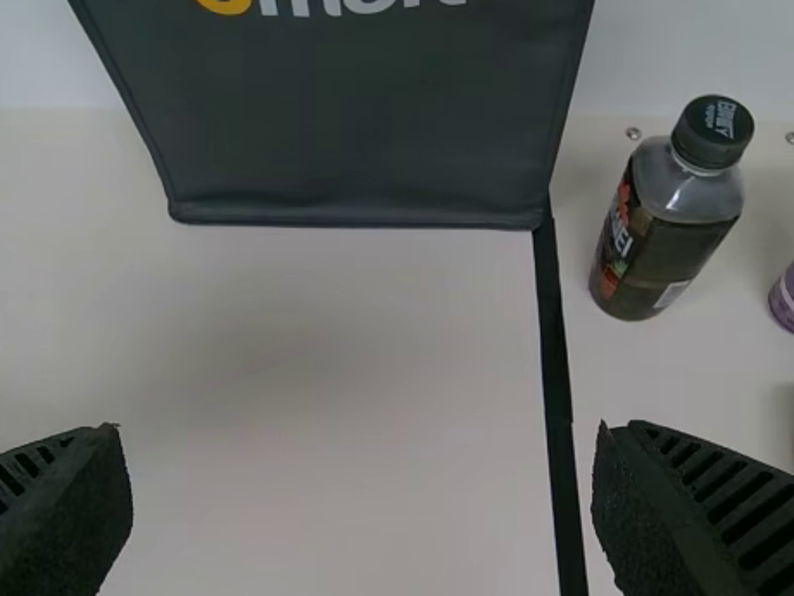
Input: If this photo were printed mirror-reversed across a two-page spread, which page would the bottle at (679, 192) be on, left or right?
Output: left
Input: If an object at the centre and the bottle at (679, 192) were listed from right to left, would the bottle at (679, 192) be listed before or after the centre object?
Output: before
